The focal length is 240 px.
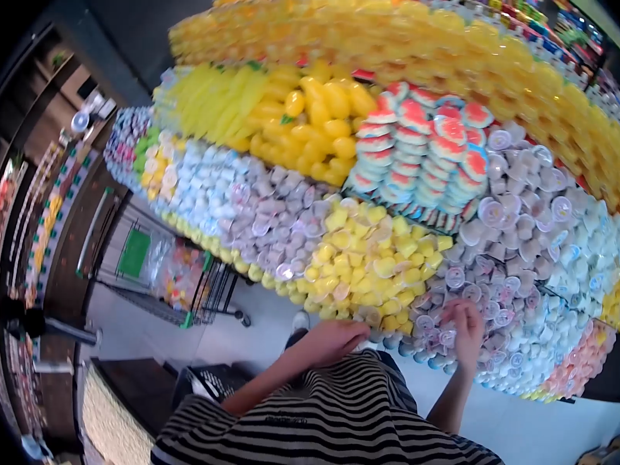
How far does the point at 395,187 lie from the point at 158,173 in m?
0.81

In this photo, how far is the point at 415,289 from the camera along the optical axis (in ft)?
1.74

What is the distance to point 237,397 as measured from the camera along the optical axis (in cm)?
37.3

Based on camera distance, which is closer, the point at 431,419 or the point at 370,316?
the point at 431,419

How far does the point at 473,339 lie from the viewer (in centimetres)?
32.5

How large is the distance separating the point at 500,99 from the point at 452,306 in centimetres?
47.7

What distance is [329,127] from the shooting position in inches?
17.70

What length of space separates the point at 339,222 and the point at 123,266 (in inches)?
49.97

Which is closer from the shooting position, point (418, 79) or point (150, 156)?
point (418, 79)

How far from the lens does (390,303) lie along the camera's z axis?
54.3 centimetres

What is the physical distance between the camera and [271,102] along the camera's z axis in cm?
51.7

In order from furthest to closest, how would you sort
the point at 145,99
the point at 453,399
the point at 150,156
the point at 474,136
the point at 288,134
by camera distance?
1. the point at 145,99
2. the point at 150,156
3. the point at 288,134
4. the point at 474,136
5. the point at 453,399

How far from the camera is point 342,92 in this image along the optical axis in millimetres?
440

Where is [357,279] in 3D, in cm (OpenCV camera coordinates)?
(11.5, 11.5, 57.1)

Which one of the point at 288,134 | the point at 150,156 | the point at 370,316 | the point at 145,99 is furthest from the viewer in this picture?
the point at 145,99

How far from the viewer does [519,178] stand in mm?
332

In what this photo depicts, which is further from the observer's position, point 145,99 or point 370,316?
point 145,99

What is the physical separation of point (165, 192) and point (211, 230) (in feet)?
0.85

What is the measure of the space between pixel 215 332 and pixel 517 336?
169.4 centimetres

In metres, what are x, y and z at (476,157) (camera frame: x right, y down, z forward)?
(0.317, -0.150, 0.361)

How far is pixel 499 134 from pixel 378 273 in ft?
1.38

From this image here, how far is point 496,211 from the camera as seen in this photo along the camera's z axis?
0.37 m

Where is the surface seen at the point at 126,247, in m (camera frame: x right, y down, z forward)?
(-1.062, 0.074, 1.078)
